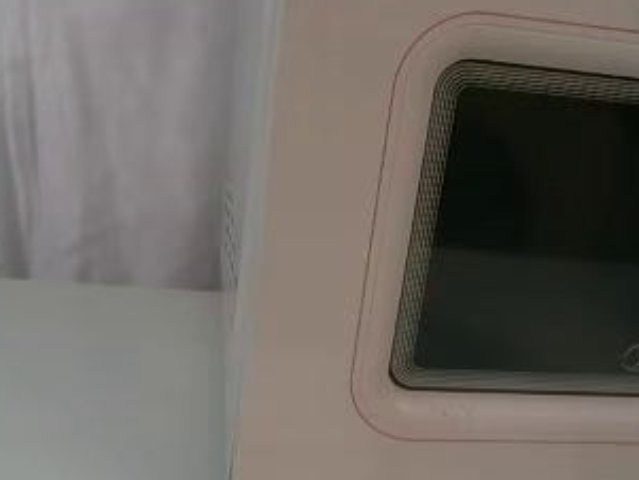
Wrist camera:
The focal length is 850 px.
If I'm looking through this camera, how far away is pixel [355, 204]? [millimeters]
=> 281 millimeters.
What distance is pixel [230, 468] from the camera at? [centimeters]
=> 32.7 centimeters.
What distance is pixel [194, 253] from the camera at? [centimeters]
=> 62.2 centimeters.
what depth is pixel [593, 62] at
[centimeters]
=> 27.3 centimeters.
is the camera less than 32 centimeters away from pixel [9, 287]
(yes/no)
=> No.
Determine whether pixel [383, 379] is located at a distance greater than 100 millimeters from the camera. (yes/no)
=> Yes.
